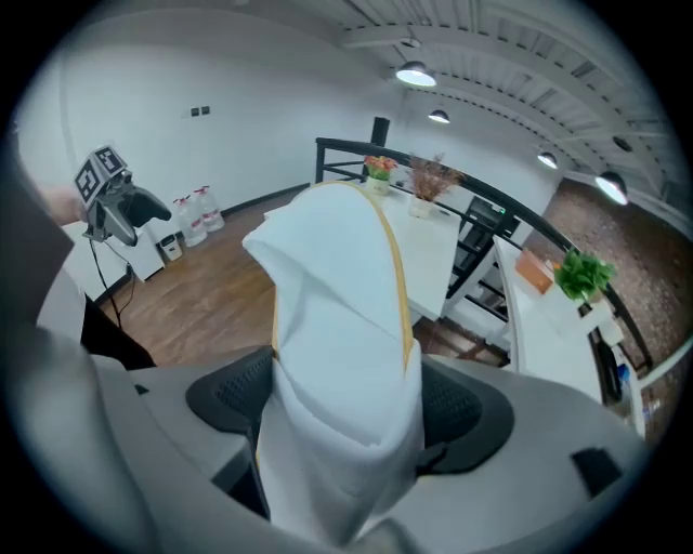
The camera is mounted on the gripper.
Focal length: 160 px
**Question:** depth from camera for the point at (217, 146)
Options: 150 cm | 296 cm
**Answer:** 150 cm

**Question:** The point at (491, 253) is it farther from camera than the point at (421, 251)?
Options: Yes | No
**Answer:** Yes

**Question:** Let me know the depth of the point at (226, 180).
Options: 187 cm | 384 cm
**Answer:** 187 cm

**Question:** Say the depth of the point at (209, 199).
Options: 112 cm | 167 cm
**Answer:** 167 cm

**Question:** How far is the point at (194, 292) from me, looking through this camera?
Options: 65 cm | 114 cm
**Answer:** 114 cm

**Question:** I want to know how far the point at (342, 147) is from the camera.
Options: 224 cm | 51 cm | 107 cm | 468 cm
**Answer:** 107 cm

